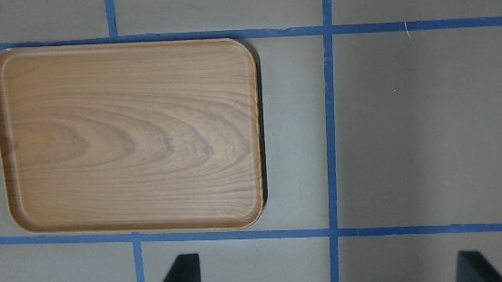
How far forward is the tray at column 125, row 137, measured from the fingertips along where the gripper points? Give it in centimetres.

33.7 cm

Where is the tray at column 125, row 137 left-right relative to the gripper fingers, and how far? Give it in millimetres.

213 mm left

